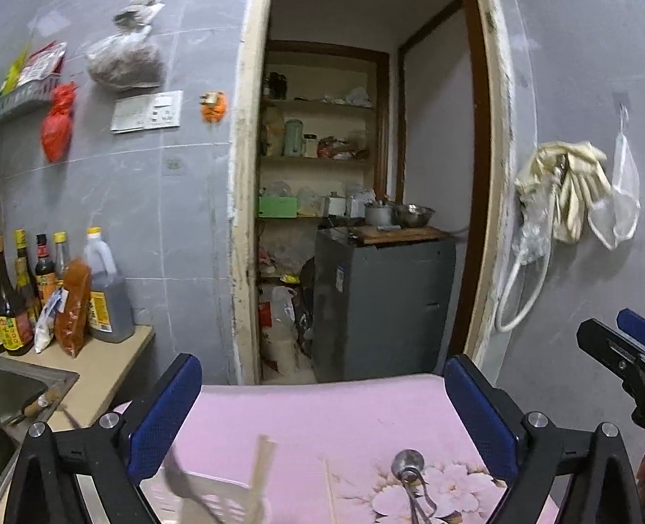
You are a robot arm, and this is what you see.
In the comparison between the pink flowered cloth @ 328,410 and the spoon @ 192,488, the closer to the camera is the spoon.
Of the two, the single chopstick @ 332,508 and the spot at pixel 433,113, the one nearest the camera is the single chopstick @ 332,508.
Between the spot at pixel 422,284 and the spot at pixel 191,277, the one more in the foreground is the spot at pixel 191,277.
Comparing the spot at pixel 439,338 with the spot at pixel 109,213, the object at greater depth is the spot at pixel 439,338.
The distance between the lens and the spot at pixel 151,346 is sixty-four centimetres.
